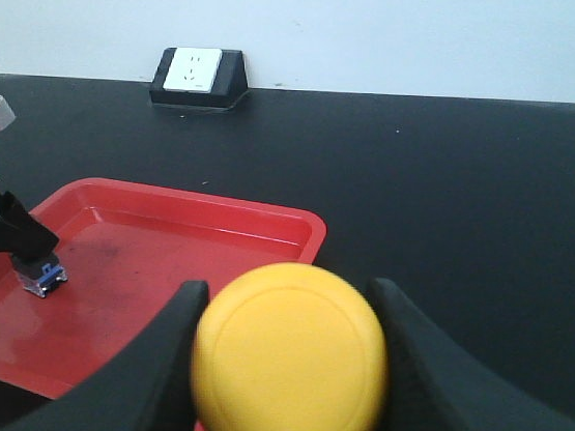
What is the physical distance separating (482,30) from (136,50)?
1.971 feet

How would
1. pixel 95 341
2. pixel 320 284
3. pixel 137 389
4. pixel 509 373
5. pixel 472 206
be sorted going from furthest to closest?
pixel 472 206 → pixel 95 341 → pixel 509 373 → pixel 320 284 → pixel 137 389

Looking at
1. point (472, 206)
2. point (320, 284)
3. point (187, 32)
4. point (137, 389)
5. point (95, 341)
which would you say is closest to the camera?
point (137, 389)

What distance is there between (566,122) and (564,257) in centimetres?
29.9

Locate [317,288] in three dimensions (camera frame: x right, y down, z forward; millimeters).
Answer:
(6, 14, 99)

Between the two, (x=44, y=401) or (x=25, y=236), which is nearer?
(x=44, y=401)

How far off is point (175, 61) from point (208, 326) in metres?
0.852

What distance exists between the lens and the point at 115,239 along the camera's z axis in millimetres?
572

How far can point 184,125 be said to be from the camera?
79.9 centimetres

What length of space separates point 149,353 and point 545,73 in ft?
2.649

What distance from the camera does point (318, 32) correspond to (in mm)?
811

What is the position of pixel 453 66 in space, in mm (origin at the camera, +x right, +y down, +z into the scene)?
(255, -230, 779)

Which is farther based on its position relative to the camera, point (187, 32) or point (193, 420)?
point (187, 32)

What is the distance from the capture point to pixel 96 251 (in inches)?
21.93

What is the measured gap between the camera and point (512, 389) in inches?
3.02

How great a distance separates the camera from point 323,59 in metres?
0.836

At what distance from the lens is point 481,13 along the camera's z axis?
722mm

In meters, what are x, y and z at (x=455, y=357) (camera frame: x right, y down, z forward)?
(0.027, 0.023, 0.083)

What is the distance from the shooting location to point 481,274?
490mm

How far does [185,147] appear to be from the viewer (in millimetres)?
742

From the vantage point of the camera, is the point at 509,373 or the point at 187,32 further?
the point at 187,32

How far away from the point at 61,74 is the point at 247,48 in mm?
421

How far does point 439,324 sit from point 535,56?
0.494 m
